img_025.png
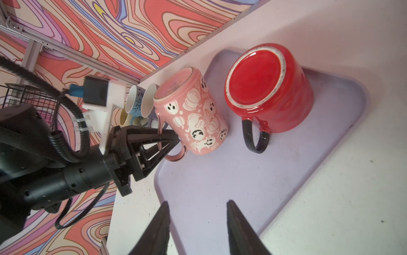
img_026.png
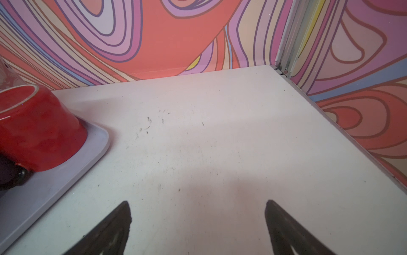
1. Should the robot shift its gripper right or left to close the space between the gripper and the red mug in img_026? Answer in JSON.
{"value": "left"}
